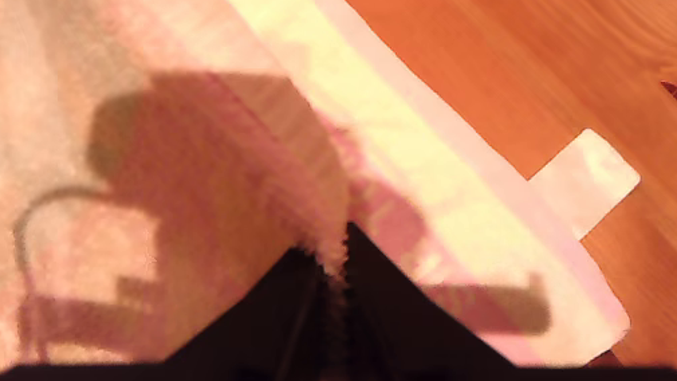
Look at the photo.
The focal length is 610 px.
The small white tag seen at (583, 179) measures 0.035 metres across.
